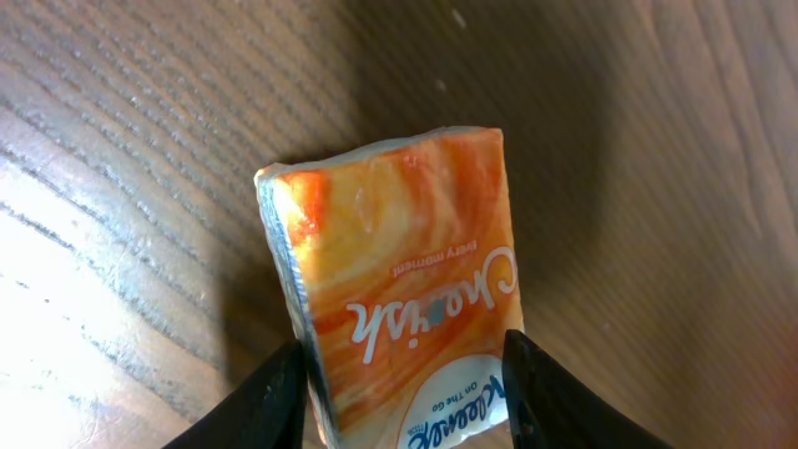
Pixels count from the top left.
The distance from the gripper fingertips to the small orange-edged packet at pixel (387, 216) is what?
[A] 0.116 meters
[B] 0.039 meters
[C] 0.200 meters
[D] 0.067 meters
B
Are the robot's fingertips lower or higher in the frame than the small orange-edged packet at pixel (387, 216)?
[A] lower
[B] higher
A
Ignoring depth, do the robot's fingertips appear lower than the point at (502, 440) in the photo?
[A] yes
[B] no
B
